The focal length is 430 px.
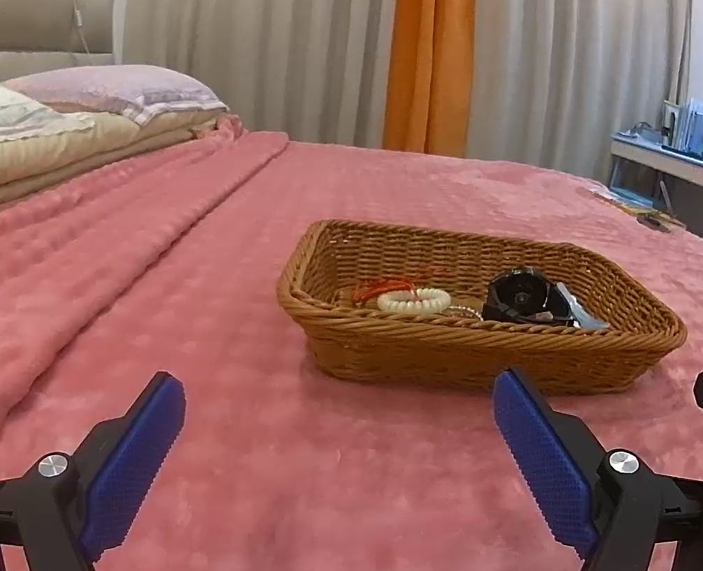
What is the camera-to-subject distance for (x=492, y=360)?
0.818 feet

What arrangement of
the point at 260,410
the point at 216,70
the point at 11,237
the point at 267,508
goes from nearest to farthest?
the point at 267,508, the point at 260,410, the point at 11,237, the point at 216,70

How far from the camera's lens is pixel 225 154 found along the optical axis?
97.9 centimetres

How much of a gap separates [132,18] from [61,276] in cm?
211.9

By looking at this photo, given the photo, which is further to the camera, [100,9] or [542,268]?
[100,9]

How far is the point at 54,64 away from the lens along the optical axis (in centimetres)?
102.3

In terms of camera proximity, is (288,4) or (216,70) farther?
(216,70)

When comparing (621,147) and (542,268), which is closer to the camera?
(542,268)

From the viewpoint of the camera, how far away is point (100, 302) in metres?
0.305

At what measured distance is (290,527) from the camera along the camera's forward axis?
16.9 cm

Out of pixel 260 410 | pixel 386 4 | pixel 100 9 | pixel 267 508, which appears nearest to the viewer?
pixel 267 508

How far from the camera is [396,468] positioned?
209mm

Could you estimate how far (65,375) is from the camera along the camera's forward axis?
230mm

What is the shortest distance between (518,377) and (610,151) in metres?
2.446

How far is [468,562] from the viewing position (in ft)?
0.509

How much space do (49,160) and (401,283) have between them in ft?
1.630

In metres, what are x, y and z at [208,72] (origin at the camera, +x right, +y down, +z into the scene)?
(-0.703, -1.039, 1.845)

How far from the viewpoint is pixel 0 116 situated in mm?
400

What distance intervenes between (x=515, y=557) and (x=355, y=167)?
38.34 inches

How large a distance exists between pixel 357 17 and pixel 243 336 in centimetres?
190.0

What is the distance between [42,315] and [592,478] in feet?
1.127

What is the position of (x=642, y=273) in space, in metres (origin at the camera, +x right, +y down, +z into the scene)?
(0.413, -0.011, 0.509)

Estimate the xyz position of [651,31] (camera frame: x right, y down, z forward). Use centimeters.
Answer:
(172.5, -140.0, 166.6)
